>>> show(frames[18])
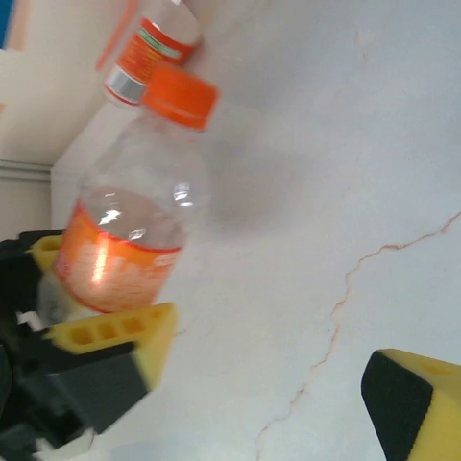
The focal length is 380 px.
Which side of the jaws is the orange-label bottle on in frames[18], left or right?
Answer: Left.
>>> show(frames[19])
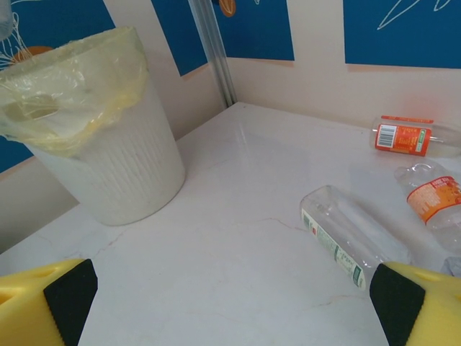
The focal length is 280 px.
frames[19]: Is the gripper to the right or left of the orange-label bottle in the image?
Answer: Left.
